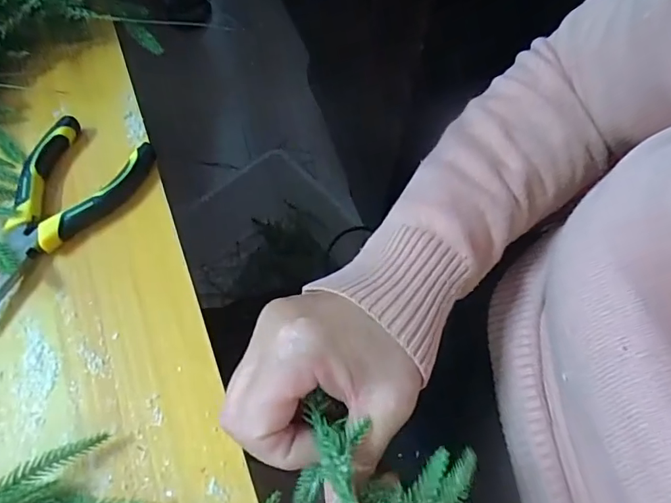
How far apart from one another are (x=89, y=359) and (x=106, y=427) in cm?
4.1

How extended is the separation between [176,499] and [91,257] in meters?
0.155

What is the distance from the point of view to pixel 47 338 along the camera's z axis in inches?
11.42

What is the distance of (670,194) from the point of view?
0.663ft

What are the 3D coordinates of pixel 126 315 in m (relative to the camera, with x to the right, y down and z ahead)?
(-0.129, 0.039, 0.300)

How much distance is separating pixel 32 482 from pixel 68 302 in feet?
0.333

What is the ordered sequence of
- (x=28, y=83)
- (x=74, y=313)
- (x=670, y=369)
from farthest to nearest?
(x=28, y=83), (x=74, y=313), (x=670, y=369)

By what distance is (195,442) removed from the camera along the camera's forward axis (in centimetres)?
27.1

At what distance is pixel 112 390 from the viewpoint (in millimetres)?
281

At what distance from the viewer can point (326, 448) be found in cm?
19.8

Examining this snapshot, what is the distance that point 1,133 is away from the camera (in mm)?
349

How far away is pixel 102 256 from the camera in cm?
31.3

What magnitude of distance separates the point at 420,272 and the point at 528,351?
87 millimetres

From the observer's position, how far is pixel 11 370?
282 mm

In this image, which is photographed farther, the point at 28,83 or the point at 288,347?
the point at 28,83

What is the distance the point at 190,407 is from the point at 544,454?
0.618ft

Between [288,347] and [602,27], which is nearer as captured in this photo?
[288,347]

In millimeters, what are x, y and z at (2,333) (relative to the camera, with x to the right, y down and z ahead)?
(-199, 48, 291)

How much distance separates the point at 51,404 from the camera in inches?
10.82

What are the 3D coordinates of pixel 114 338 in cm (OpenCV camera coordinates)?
(-13.3, 5.2, 29.4)

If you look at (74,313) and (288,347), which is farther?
(74,313)

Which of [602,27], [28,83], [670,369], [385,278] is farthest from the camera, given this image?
[28,83]

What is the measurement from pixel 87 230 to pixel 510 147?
274mm
